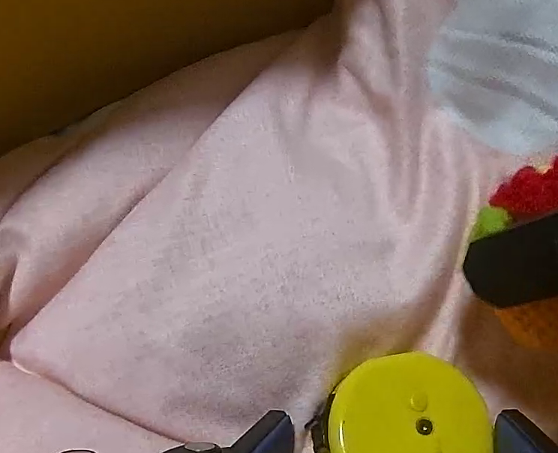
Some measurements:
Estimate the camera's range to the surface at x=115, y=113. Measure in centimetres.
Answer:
Depth: 19.7 cm.
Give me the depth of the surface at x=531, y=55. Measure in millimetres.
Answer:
I'd say 159 mm.
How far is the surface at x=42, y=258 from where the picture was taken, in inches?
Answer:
That's 6.3 in.
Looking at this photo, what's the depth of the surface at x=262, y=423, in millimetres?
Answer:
Depth: 126 mm.
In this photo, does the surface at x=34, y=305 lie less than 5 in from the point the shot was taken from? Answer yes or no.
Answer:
no
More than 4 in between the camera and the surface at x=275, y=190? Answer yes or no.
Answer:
yes
